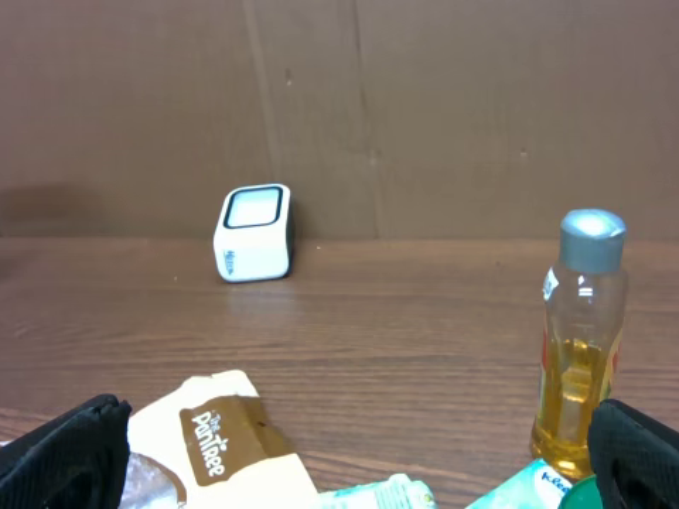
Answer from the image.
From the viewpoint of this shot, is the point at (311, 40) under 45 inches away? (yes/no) Yes.
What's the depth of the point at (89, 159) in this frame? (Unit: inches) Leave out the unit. 30.7
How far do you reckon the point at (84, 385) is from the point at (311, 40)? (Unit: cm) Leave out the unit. 46.0
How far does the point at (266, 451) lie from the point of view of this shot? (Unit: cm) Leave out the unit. 31.3
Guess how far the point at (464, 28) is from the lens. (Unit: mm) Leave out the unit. 513
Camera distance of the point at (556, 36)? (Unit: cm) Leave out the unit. 48.5
